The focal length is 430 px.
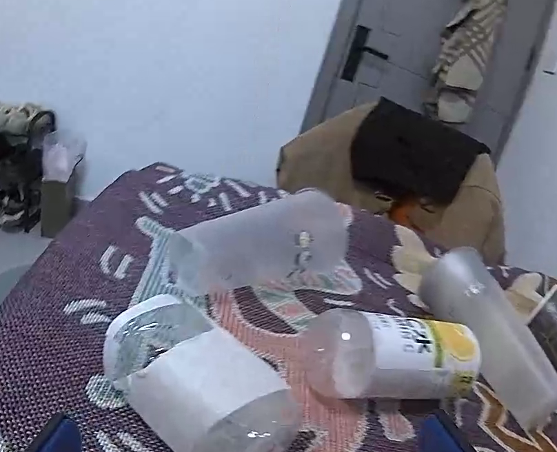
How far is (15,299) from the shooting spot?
245 millimetres

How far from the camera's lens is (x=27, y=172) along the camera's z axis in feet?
5.096

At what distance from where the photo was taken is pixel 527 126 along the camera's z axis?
1.602 m

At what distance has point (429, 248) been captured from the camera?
0.558 m

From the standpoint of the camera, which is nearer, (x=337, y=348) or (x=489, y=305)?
(x=337, y=348)

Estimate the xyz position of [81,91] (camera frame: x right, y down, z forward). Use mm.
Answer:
(-811, -599, 1603)

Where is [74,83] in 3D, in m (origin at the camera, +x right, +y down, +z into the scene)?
(-0.842, -0.637, 1.586)

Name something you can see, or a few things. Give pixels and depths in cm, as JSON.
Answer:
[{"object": "lemon-print cup", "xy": [393, 355], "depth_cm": 26.6}, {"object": "white sleeve", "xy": [203, 386], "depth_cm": 18.8}, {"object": "frosted cup", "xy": [264, 249], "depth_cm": 36.2}]

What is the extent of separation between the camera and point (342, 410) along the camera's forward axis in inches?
10.98

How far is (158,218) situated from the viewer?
420 millimetres

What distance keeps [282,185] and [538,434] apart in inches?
34.79

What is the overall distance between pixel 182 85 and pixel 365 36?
75.4 cm

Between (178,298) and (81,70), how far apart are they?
1684 mm

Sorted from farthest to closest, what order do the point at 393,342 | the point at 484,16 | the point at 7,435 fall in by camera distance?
the point at 484,16 → the point at 393,342 → the point at 7,435

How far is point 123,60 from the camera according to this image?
156.6cm

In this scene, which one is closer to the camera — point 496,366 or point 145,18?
point 496,366

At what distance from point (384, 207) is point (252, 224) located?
28.67 inches

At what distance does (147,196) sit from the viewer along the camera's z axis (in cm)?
43.6
